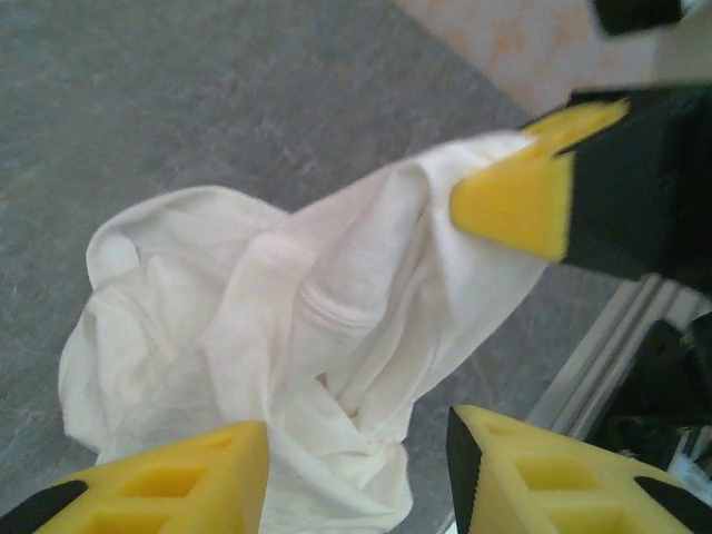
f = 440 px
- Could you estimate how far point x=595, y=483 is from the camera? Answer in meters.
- 0.06 m
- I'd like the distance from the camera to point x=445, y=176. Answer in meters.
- 0.15 m
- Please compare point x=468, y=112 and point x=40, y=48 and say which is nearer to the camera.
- point x=40, y=48
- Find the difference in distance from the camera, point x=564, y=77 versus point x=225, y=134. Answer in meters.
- 0.16 m
